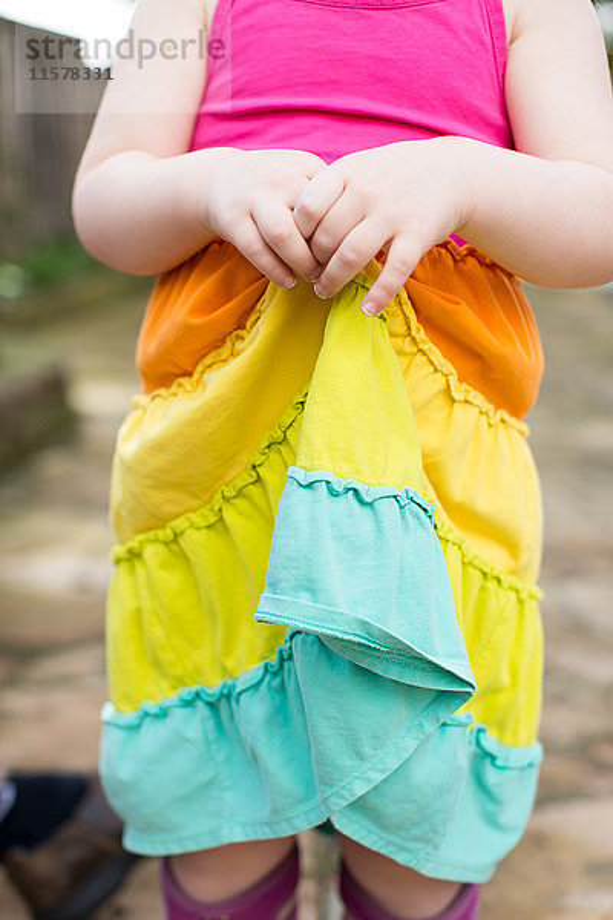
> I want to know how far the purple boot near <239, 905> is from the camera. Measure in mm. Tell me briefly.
About 938 mm from the camera.
